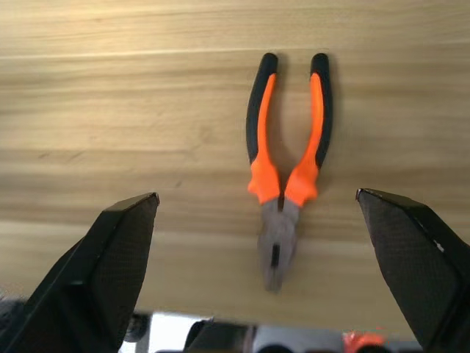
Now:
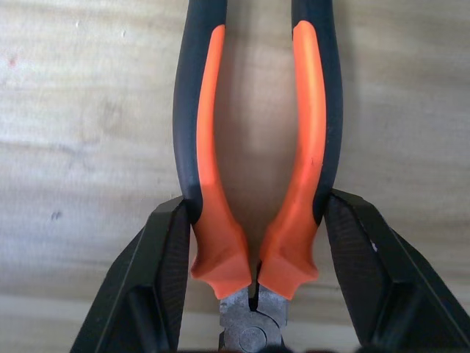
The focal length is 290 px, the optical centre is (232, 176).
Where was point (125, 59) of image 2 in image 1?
[211, 106]
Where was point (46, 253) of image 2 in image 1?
[173, 206]
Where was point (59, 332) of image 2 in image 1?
[178, 254]
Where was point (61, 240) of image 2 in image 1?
[180, 199]
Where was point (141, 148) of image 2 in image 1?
[220, 147]
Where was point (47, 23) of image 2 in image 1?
[175, 95]
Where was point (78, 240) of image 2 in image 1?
[189, 198]
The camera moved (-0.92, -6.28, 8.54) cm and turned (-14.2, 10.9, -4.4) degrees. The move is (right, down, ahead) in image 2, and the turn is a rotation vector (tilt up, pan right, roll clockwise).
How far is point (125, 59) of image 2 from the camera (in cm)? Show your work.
In image 1: (211, 106)
Lens distortion: small
Corrected for the turn = (211, 106) rotated by (14.2, -10.9, 4.4) degrees = (158, 15)
Parallax in y = 15 − 59 = -44 px
Pixels from centre = 15 − 176 = -161 px
Depth = (focal length × move down − pixels from centre × move ahead) ÷ parallax = (290 × (-6.28) − (-161) × 8.54) ÷ (-44) = (-1821.2 − (-1374.94)) ÷ (-44) = -446.26 ÷ (-44) = 10.1 cm
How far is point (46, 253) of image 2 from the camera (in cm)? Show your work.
In image 1: (173, 206)
Lens distortion: small
Corrected for the turn = (173, 206) rotated by (14.2, -10.9, 4.4) degrees = (112, 126)
Parallax in y = 126 − 253 = -127 px
Pixels from centre = 126 − 176 = -50 px
Depth = (focal length × move down − pixels from centre × move ahead) ÷ parallax = (290 × (-6.28) − (-50) × 8.54) ÷ (-127) = (-1821.2 − (-427)) ÷ (-127) = -1394.2 ÷ (-127) = 11.0 cm
